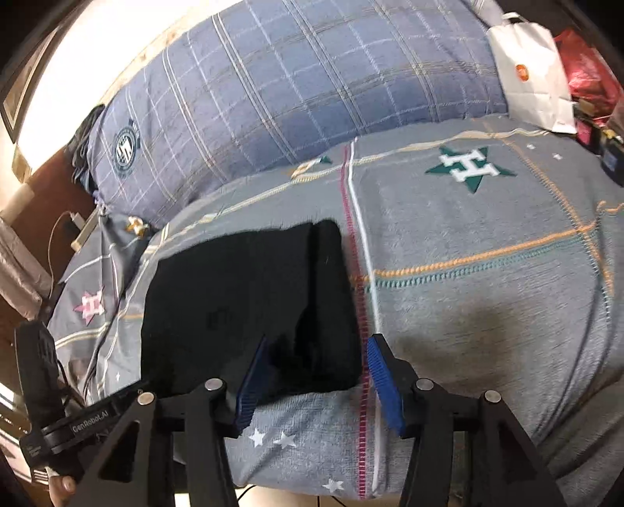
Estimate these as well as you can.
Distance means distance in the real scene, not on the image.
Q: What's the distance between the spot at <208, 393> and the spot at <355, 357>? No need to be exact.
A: 4 in
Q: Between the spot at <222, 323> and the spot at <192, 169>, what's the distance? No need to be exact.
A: 17 in
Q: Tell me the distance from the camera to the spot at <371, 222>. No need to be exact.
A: 9 in
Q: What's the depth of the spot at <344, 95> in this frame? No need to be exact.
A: 14 in
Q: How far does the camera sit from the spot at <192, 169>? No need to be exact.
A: 18 in
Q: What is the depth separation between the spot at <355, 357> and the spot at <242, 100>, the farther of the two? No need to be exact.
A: 9 in
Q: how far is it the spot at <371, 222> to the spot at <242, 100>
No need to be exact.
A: 15 in
